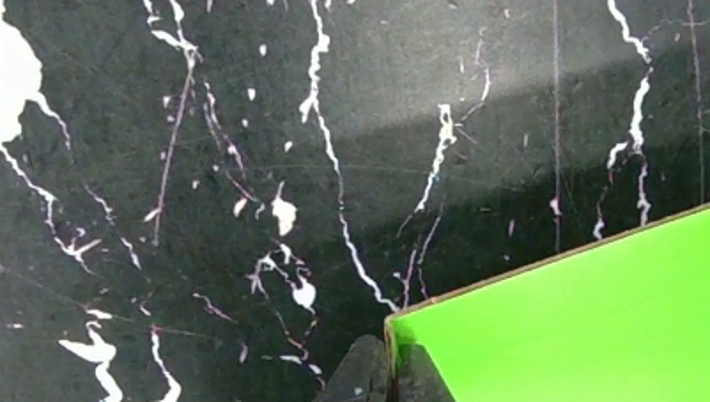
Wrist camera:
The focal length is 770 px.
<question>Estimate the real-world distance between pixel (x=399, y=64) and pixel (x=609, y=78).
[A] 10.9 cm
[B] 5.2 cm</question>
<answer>[B]</answer>
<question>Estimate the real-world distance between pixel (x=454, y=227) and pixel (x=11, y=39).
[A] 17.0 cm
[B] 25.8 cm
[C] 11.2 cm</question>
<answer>[C]</answer>
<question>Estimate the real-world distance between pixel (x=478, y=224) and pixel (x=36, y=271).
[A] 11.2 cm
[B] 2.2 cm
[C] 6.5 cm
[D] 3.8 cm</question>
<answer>[A]</answer>
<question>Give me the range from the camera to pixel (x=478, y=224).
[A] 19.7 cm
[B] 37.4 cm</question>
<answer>[A]</answer>
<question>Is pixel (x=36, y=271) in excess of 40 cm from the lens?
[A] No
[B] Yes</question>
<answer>[A]</answer>
